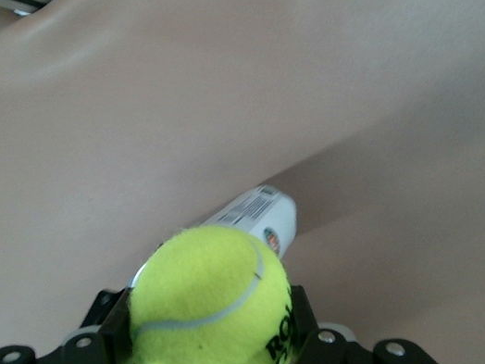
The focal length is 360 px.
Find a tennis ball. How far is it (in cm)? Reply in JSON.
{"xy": [210, 302], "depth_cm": 11.3}
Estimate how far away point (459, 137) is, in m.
0.354
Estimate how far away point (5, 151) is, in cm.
48.4
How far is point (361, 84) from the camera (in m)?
0.366
